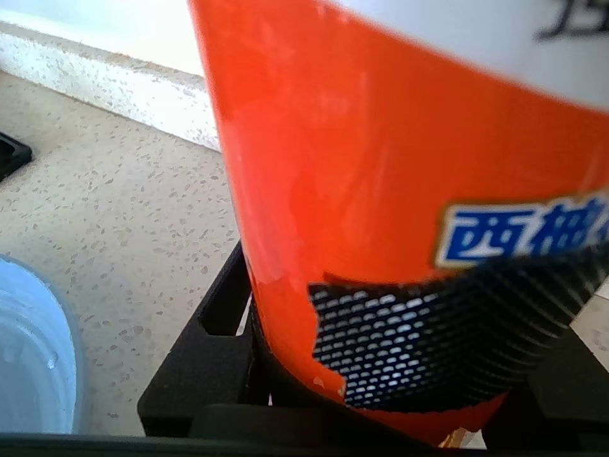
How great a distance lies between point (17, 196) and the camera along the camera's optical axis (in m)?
0.262

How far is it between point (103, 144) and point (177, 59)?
0.283 ft

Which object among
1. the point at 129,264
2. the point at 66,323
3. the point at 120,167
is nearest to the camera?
the point at 66,323

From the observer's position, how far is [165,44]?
0.244 m

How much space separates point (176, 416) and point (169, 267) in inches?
5.75

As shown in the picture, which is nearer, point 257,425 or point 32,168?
point 257,425

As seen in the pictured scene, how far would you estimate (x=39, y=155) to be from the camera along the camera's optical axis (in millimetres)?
290

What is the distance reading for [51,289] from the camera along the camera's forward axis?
0.171 metres

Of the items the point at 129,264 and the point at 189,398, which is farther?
the point at 129,264

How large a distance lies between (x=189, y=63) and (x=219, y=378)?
8.34 inches

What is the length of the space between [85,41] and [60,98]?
7.0 cm

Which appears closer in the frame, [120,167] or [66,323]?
[66,323]

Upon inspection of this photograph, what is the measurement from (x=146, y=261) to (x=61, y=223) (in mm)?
66

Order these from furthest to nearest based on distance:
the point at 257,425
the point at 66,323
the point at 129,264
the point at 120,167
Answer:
the point at 120,167 → the point at 129,264 → the point at 66,323 → the point at 257,425

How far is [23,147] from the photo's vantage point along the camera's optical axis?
0.288m

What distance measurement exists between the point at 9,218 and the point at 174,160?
9.9 centimetres

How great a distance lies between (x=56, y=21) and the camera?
0.969ft

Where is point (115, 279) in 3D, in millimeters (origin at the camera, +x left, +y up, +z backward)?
(93, -25, -209)

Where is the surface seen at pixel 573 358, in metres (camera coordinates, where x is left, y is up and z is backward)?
(-0.053, -0.026, -0.078)

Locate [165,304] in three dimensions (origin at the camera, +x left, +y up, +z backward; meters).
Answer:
(0.063, -0.035, -0.194)

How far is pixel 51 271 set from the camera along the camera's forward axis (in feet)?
0.717

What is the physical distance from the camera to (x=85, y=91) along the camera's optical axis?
12.39 inches

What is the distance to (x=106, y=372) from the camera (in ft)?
0.579
